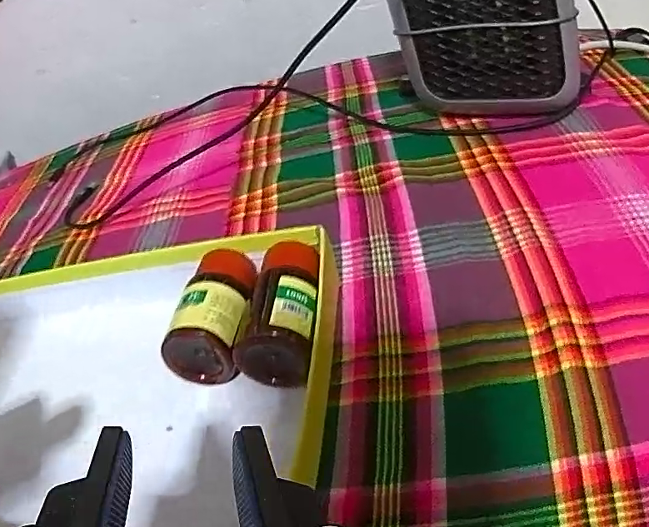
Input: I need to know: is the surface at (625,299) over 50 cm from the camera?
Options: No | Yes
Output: No
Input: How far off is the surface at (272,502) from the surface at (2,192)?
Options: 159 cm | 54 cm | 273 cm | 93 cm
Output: 54 cm
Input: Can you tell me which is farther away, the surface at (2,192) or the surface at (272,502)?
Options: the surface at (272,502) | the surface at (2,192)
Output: the surface at (2,192)
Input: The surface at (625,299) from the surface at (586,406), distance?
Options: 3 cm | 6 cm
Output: 6 cm
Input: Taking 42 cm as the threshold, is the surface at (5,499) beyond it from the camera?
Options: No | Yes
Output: No
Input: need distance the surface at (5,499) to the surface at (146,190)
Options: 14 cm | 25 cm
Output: 25 cm
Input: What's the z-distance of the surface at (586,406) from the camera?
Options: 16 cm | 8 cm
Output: 16 cm
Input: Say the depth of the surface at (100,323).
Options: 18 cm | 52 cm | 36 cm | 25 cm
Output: 25 cm
